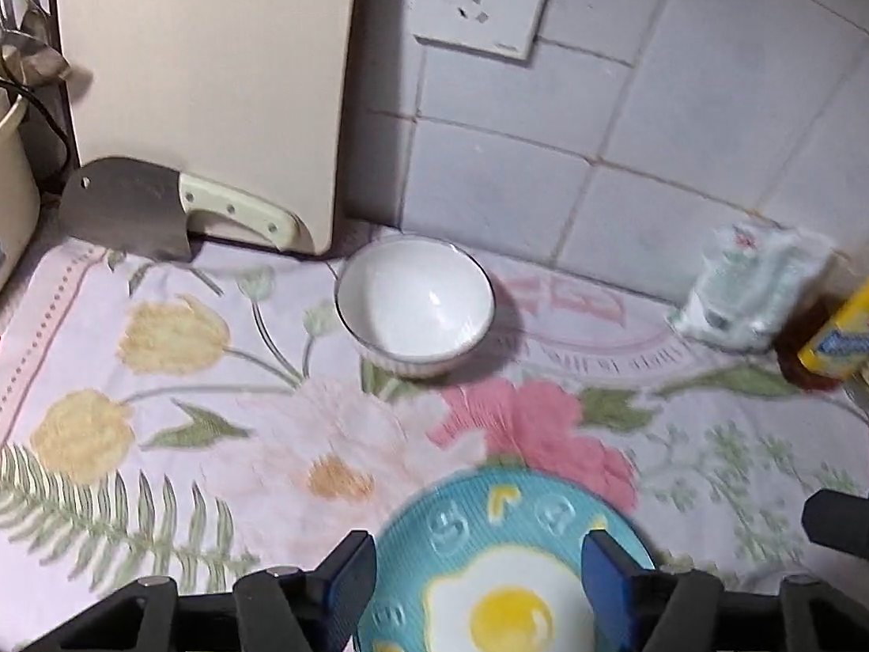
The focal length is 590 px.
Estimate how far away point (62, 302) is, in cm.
42.7
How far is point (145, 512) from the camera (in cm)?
37.2
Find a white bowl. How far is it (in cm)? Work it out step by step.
Location: (415, 304)
Edges: (353, 338), (481, 266)
Apparent size = sqrt((481 - 353)**2 + (338 - 266)**2) = 147 px
Physical size ~ 11.6 cm
Distance = focal length * physical size / apparent size = 590 * 11.6 / 147 = 46.6 cm
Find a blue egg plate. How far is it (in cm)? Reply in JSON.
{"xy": [506, 605], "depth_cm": 36.8}
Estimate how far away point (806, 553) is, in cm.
45.3
